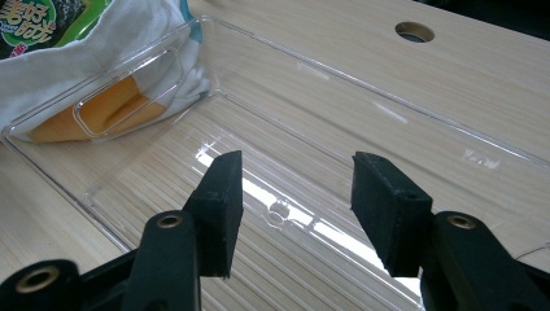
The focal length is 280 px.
(1) From where this photo was taken, how far away is pixel (439, 47)? A rough figure will do.
Solution: Roughly 34 centimeters from the viewpoint.
(2) From where this photo was taken, how far away is pixel (113, 30)? A rough figure will do.
Solution: Roughly 17 centimeters from the viewpoint.
(3) From where this photo was taken, how far away is pixel (526, 138)? A rough figure will do.
Solution: Roughly 25 centimeters from the viewpoint.
(4) From where this photo was taken, how far away is pixel (145, 73)? A rough figure will do.
Solution: Roughly 22 centimeters from the viewpoint.
(5) From where this photo was taken, how far away is pixel (398, 188)? A rough figure will do.
Solution: Roughly 8 centimeters from the viewpoint.
